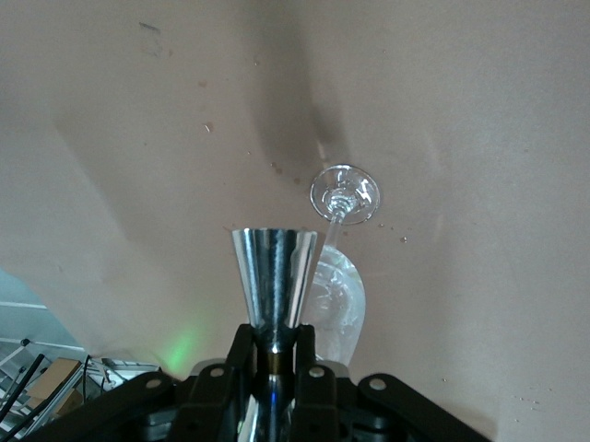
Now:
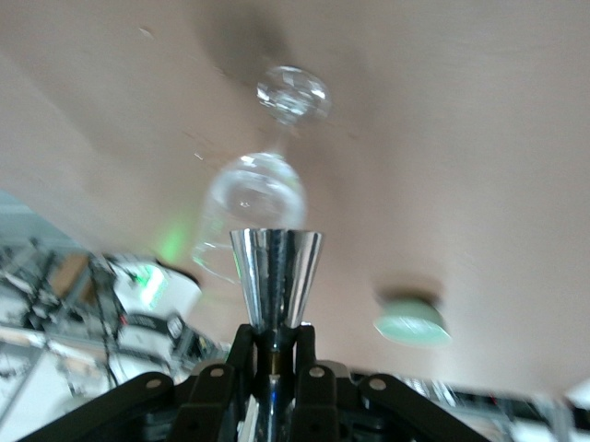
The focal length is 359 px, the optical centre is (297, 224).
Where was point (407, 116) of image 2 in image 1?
[462, 220]
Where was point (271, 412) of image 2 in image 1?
moved
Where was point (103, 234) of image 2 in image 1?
[109, 333]
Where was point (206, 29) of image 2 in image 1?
[267, 126]
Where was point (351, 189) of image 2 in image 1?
[394, 297]
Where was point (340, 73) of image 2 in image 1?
[396, 173]
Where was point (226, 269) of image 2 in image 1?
hidden
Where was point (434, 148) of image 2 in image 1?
[491, 256]
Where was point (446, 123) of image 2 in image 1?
[505, 229]
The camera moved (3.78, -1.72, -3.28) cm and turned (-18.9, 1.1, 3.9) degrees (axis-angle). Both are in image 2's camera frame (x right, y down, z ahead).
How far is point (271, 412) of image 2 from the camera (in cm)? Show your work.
Match in image 1: it moved, so can't triangulate
Estimated depth ≈ 13.8 cm
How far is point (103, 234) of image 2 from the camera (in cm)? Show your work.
Match in image 1: (109, 333)
Lens distortion: small
With the camera's turn undone = (109, 333) rotated by (18.9, -1.1, -3.9) degrees = (113, 224)
Disparity in x = 113 - 103 = 10 px
Pixels from centre = 113 - 297 = -184 px
Depth = (focal length × move right - pixels from centre × move ahead) / disparity = (359 × 3.78 - (-184) × (-3.28)) / 10 = (1357.02 - 603.52) / 10 = 753.5 / 10 = 75.3 cm
